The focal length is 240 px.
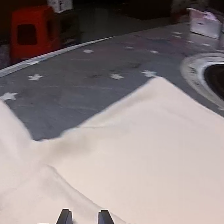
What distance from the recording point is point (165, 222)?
17.0 cm

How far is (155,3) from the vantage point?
12.094ft

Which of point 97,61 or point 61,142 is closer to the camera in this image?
point 61,142

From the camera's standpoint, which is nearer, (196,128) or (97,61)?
(196,128)

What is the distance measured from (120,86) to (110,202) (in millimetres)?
204

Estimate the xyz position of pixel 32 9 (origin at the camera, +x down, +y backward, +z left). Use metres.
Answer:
(-0.847, -1.772, 0.603)

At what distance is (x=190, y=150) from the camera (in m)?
0.240

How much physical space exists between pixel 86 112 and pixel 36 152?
3.83 inches

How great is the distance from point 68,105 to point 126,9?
3.922 meters

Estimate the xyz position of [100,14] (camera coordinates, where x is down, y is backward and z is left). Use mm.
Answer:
(-1575, -3710, 155)

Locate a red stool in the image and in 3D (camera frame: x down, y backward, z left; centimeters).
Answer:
[35, 28], at (-68.5, -178.6, 58.0)

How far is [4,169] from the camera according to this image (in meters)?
0.200

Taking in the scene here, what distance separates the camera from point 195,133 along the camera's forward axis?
0.262m

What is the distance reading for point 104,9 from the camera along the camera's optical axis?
4.159 m

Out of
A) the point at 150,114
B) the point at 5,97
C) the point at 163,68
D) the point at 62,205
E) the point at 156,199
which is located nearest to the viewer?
the point at 62,205

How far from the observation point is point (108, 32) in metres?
2.861

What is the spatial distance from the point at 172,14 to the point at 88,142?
13.703ft

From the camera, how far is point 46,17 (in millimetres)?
1814
